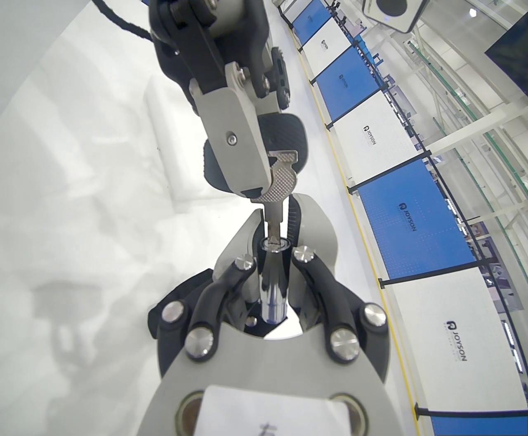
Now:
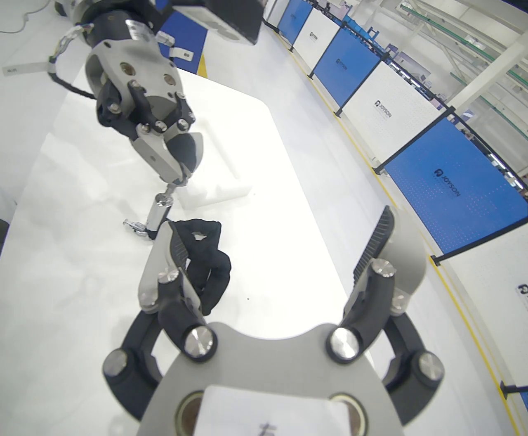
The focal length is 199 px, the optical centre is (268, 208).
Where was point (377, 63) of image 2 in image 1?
[376, 91]
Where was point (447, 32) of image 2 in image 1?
[442, 79]
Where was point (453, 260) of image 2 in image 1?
[397, 286]
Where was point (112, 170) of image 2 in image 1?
[95, 144]
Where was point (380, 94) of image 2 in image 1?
[370, 120]
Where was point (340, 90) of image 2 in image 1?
[336, 105]
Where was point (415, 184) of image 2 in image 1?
[379, 211]
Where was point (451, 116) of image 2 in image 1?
[426, 159]
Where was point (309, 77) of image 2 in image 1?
[310, 82]
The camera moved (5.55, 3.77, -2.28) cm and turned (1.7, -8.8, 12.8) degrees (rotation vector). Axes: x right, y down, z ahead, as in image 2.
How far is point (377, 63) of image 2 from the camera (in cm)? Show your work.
In image 1: (376, 91)
Lens distortion: small
Without the rotation = (376, 91) rotated by (-1.7, 8.8, -12.8) degrees = (385, 63)
Disparity in x = 385 - 377 = 8 px, too small to triangulate
Depth ≈ 309.3 cm
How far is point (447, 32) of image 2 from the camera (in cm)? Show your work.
In image 1: (442, 79)
Lens distortion: too large to triangulate
Depth ≈ 335.6 cm
